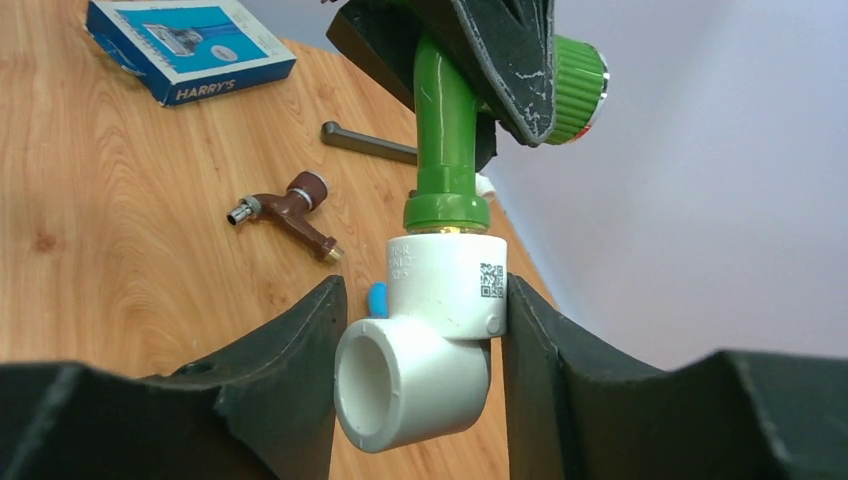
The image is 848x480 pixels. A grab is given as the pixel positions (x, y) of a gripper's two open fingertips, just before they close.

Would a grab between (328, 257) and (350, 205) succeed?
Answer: No

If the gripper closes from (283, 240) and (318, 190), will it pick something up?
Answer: Yes

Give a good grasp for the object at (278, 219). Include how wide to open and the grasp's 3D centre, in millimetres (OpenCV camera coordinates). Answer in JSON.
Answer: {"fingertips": [[254, 188], [323, 221]], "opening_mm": 77, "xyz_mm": [-135, -33, 448]}

